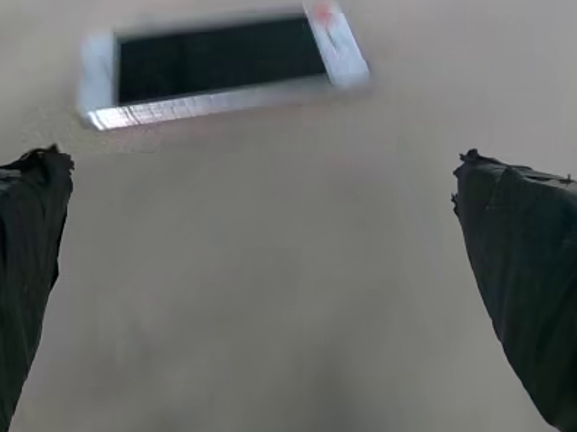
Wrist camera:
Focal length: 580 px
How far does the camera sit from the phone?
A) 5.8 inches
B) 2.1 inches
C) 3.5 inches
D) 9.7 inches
D)

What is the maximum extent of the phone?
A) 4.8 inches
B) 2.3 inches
A)

